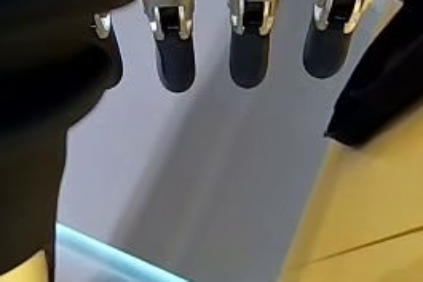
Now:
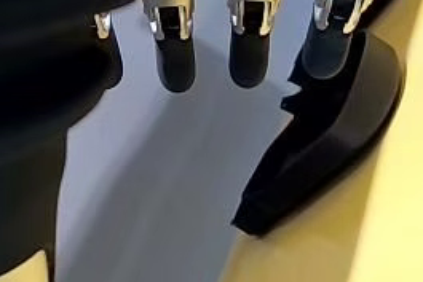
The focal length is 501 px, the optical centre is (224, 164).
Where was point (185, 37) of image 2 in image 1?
on the gripper
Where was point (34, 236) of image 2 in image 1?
on the gripper
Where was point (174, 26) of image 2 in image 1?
on the gripper
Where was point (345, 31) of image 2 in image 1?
on the gripper
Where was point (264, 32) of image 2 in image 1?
on the gripper
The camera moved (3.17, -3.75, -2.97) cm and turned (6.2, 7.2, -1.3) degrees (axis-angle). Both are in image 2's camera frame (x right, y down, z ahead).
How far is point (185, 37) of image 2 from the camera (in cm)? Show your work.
In image 1: it moves with the camera, so can't triangulate
Depth ≈ 17.8 cm
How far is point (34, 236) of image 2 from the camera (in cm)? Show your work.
In image 1: it moves with the camera, so can't triangulate
Depth ≈ 6.5 cm
